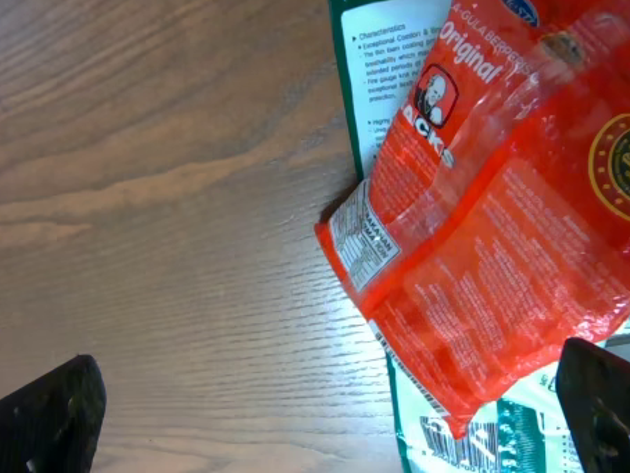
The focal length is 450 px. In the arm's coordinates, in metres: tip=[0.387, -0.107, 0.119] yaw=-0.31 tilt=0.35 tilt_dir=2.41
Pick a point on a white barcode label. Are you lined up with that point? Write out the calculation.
White barcode label: pixel (365, 244)
Spot straight below the gripper: (382, 267)
Gap right in the image ≈ -0.008 m
Gap up in the image ≈ 0.006 m
Image right, in the arm's axes = (cos(yaw), sin(yaw)) = (cos(-0.31), sin(-0.31)) = (0.952, -0.305)
Image up, in the arm's axes = (-sin(yaw), cos(yaw)) = (0.305, 0.952)
Move = gap right × image right + gap up × image up = -0.008 × (0.952, -0.305) + 0.006 × (0.305, 0.952) = (-0.006, 0.008) m
New position = tip + move = (0.387, -0.107) + (-0.006, 0.008) = (0.381, -0.099) m
Distance to move = √((-0.006)² + 0.008²) = 0.010 m
Lined up (within 0.02 m)? 0.010 < 0.02, so yes
